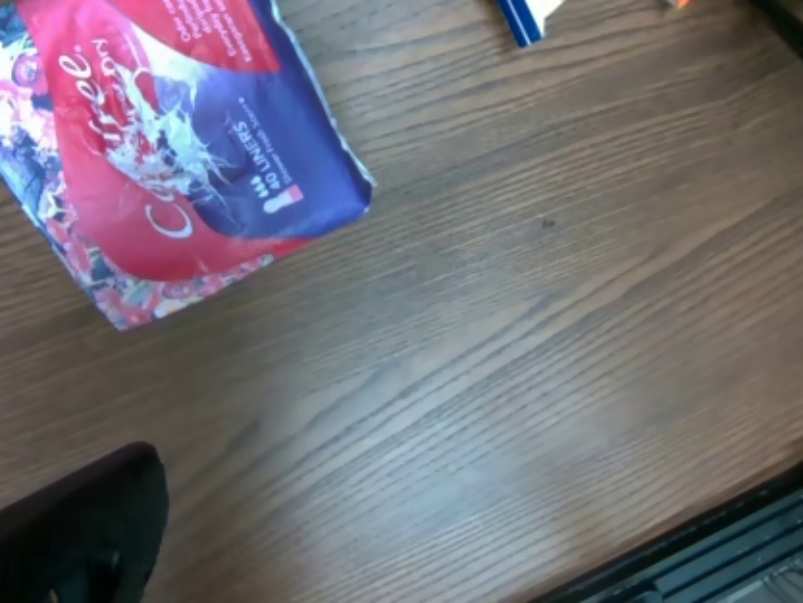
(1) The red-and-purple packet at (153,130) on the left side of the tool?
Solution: yes
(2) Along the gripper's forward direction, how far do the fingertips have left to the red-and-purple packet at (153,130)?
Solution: 162 mm
